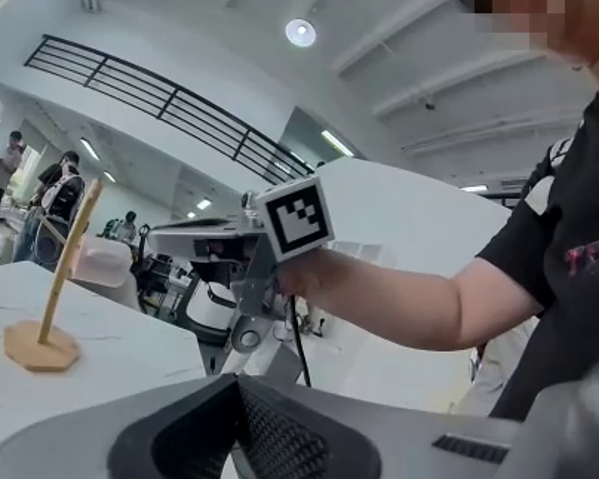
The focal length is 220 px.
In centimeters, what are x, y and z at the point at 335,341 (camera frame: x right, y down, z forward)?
(42.1, 106.5, 228.0)

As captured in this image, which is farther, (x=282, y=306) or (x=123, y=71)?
(x=123, y=71)

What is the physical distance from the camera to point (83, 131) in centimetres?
283.0

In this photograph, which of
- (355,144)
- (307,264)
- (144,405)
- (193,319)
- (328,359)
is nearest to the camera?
(144,405)

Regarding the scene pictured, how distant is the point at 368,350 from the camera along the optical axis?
200.0 centimetres

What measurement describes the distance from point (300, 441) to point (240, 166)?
4.098 metres

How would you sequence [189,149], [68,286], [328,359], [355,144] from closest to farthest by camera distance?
[68,286]
[328,359]
[189,149]
[355,144]

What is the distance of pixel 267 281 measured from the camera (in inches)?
8.72

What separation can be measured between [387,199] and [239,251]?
9.491ft

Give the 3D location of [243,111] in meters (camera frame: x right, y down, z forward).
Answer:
(-0.889, -2.329, 3.735)

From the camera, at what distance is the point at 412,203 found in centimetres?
252.4

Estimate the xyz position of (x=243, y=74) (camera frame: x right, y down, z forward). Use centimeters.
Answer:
(-85.8, -312.7, 369.5)

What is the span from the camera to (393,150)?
5.600 metres

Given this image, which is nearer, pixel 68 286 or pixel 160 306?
pixel 68 286

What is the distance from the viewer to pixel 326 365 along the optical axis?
217.3 cm

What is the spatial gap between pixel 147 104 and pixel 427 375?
495.3 cm

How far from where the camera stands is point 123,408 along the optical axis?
1.95 inches

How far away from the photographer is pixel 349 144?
16.087 feet

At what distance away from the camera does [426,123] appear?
486.8 cm

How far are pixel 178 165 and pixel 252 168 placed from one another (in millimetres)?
1318

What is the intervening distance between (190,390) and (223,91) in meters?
4.567

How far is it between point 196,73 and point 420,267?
14.527 feet
